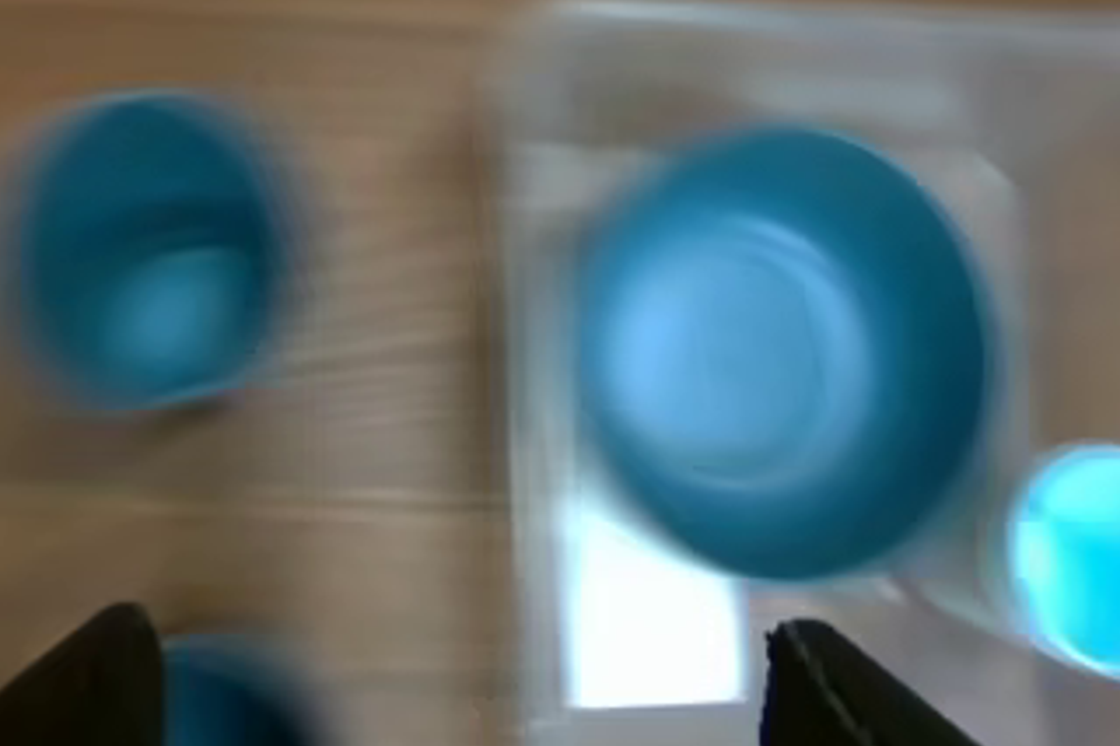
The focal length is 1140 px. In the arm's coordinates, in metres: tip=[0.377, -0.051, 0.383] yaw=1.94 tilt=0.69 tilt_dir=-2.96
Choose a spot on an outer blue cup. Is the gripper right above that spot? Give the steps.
Outer blue cup: at (145, 232)
Where the gripper would land: (329, 538)
Error right in the picture ≈ -0.072 m
Error up in the picture ≈ 0.109 m
Picture right, in the arm's axes = (cos(yaw), sin(yaw)) = (cos(1.94), sin(1.94)) = (-0.361, 0.933)
Picture up, in the arm's axes = (-sin(yaw), cos(yaw)) = (-0.933, -0.361)
Move = error right * picture right + error up * picture up = -0.072 * (-0.361, 0.933) + 0.109 * (-0.933, -0.361) = (-0.076, -0.107) m
New position = tip + move = (0.377, -0.051) + (-0.076, -0.107) = (0.301, -0.158) m
Length of the move = sqrt((-0.076)^2 + (-0.107)^2) = 0.131 m
Lined up (within 0.02 m)? 0.131 >= 0.02, so no
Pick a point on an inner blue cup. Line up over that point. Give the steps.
Inner blue cup: at (785, 320)
Where the gripper would land: (329, 538)
Error right in the picture ≈ 0.189 m
Error up in the picture ≈ 0.091 m
Picture right, in the arm's axes = (cos(yaw), sin(yaw)) = (cos(1.94), sin(1.94)) = (-0.361, 0.933)
Picture up, in the arm's axes = (-sin(yaw), cos(yaw)) = (-0.933, -0.361)
Move = error right * picture right + error up * picture up = 0.189 * (-0.361, 0.933) + 0.091 * (-0.933, -0.361) = (-0.153, 0.143) m
New position = tip + move = (0.377, -0.051) + (-0.153, 0.143) = (0.224, 0.092) m
Length of the move = sqrt((-0.153)^2 + 0.143^2) = 0.209 m
Already lined up (within 0.02 m)? 0.209 >= 0.02, so no
